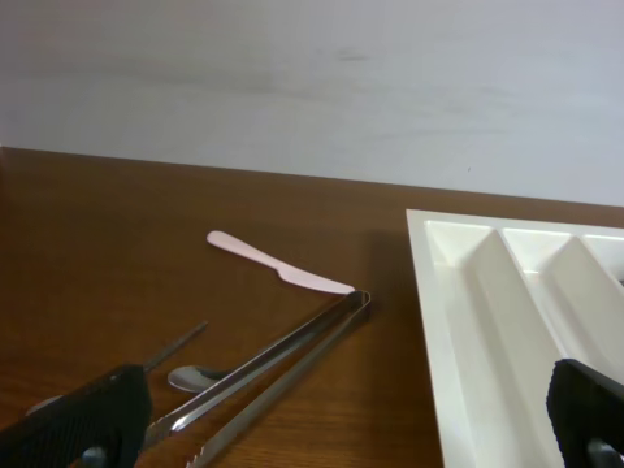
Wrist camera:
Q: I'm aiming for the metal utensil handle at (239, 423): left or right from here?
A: Left, no doubt.
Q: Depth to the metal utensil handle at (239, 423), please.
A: Looks like 26.5 cm.
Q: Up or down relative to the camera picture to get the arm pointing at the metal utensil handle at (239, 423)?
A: Shift down.
